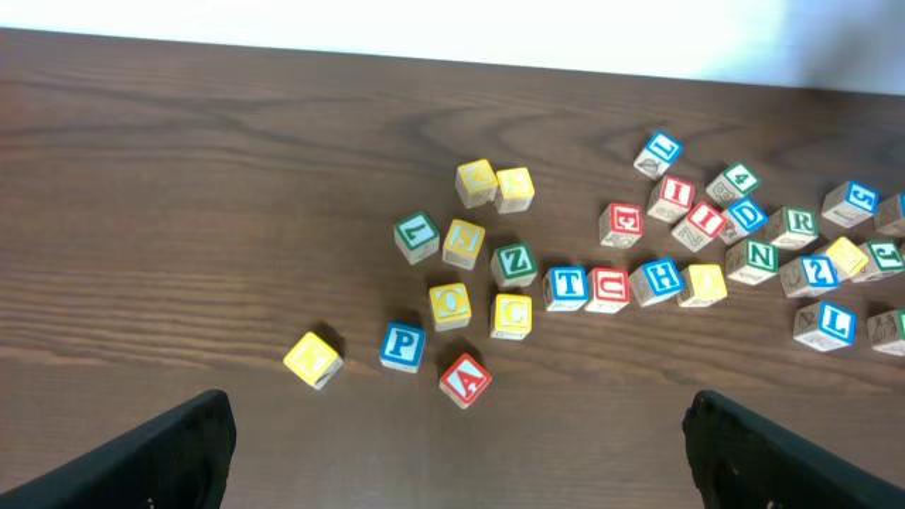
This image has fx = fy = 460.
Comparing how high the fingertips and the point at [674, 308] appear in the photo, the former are lower.
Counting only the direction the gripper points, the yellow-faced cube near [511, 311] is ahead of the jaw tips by 25 cm.
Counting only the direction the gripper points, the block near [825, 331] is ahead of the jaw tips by 25 cm.
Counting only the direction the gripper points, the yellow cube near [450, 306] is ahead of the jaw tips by 25 cm.
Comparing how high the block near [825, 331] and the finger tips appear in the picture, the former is higher.
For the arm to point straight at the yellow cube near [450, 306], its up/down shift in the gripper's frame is 13 cm down.
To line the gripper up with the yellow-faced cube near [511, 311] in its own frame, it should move 5 cm right and 13 cm down.
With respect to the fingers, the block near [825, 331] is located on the right.
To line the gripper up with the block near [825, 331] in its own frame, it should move 32 cm right and 16 cm down.
